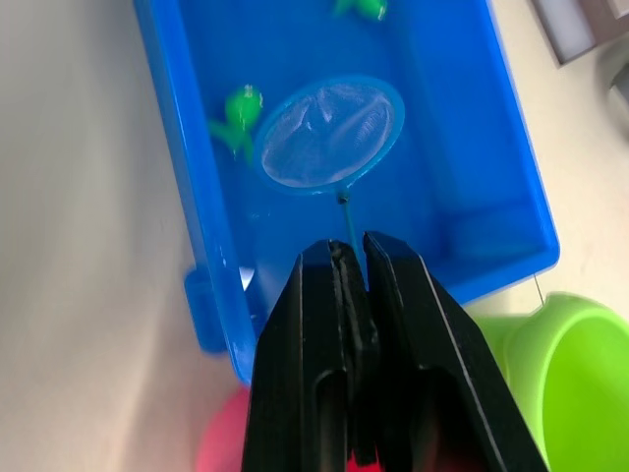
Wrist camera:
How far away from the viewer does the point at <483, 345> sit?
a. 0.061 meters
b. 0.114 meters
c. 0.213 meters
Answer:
a
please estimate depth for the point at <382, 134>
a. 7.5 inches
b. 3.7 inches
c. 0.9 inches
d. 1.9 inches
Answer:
a
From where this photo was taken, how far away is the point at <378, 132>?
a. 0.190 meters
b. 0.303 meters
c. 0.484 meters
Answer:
a
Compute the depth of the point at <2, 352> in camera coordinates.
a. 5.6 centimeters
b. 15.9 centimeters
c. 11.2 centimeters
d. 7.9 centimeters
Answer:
b
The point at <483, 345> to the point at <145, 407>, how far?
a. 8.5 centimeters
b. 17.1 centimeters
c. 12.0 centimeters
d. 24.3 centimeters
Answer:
b
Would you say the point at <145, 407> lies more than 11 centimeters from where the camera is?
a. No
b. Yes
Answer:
b
